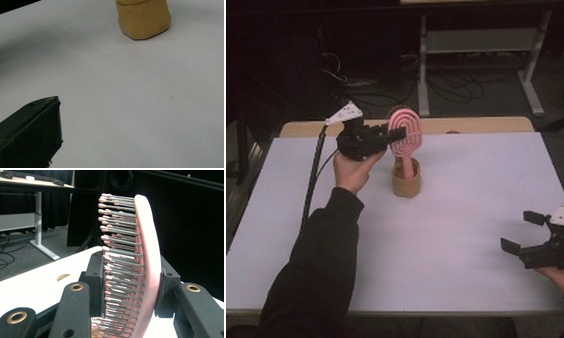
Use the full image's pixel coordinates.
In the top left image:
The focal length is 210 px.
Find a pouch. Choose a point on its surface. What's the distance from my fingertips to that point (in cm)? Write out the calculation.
Where the fingertips would meet: at (157, 99), depth: about 11.2 cm
Pouch: at (144, 8), depth: about 29.8 cm
Forward = object depth - fingertip depth = 29.8 - 11.2 = 18.6 cm
Right of the fingertips: about -0.4 cm
Down from the fingertips: about -12.0 cm
Total distance = sqrt(forward^2 + right^2 + down^2) = sqrt(18.6^2 + (-0.4)^2 + (-12.0)^2) = 22.1 cm
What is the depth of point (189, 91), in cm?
22.4
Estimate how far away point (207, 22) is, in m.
0.334
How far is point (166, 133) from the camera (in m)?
0.190
